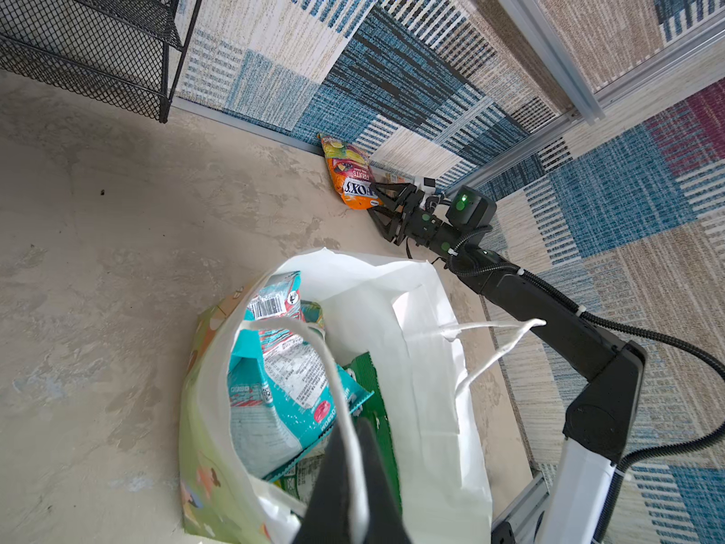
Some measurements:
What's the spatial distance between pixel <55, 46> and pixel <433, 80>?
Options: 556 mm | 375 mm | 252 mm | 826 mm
556 mm
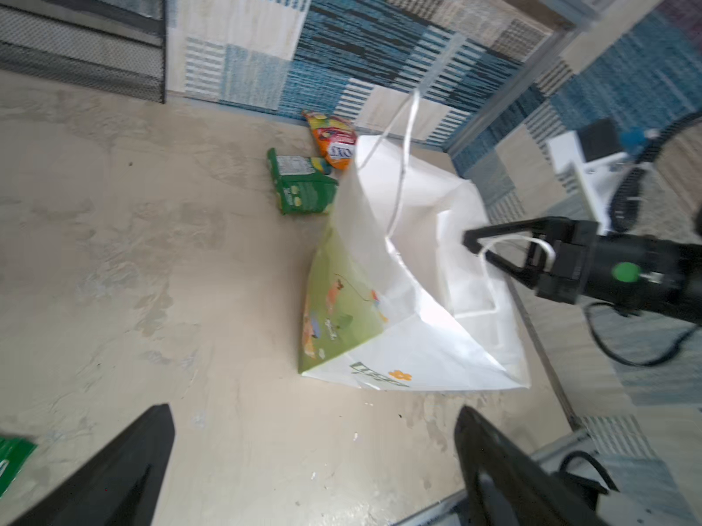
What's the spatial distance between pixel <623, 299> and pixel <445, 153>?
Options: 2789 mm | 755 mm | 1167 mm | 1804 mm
755 mm
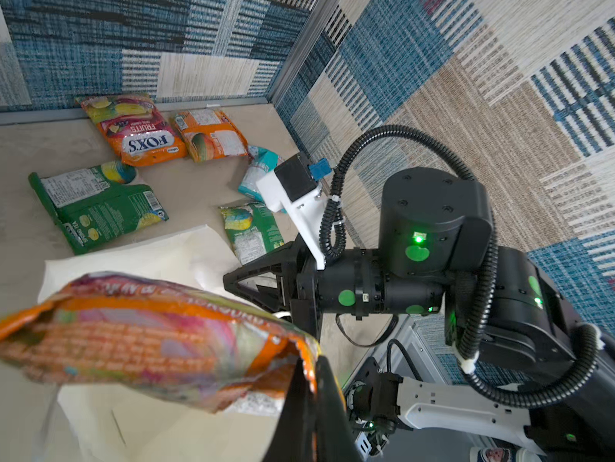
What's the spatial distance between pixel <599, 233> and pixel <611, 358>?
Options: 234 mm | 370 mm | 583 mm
370 mm
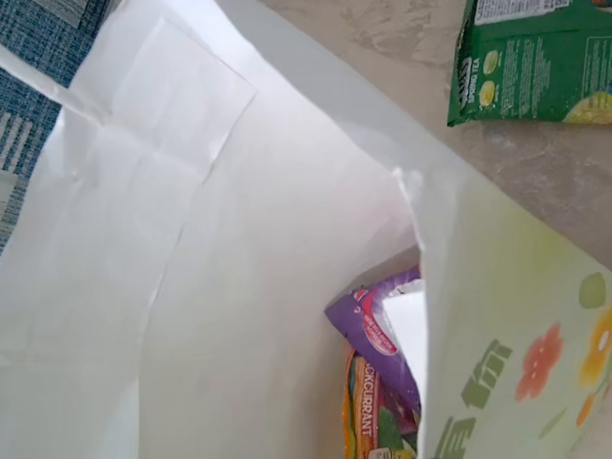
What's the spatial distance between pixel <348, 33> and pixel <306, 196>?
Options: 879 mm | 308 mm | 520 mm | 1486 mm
308 mm
